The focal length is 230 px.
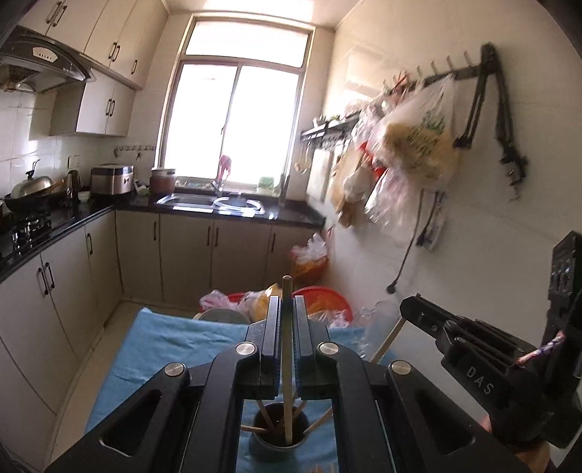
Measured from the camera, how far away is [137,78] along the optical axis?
1221 mm

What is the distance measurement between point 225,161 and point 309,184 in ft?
2.184

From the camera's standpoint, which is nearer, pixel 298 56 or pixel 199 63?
pixel 199 63

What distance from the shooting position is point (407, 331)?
650mm

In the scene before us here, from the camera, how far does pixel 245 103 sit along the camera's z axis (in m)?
1.739

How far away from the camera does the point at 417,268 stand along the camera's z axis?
66.1cm

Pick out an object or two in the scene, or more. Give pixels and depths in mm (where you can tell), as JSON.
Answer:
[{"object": "blue cloth", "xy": [164, 353], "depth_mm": 411}, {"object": "wooden chopstick", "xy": [286, 353]}, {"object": "dark round cup", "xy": [279, 436], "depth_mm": 239}, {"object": "counter", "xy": [44, 233]}]

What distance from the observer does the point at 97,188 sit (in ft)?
3.650

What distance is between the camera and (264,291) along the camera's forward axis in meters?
0.925

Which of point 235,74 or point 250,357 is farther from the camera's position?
point 235,74

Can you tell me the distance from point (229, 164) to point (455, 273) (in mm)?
1569

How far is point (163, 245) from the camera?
1.358m

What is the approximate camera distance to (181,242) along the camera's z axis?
1.378 meters

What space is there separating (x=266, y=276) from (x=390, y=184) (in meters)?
1.093

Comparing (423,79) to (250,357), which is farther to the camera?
(423,79)

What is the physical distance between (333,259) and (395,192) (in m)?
0.672

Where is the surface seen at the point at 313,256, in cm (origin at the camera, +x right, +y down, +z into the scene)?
(12.7, 11.1, 131.5)

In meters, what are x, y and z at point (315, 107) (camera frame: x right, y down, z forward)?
(0.214, -1.099, 1.752)
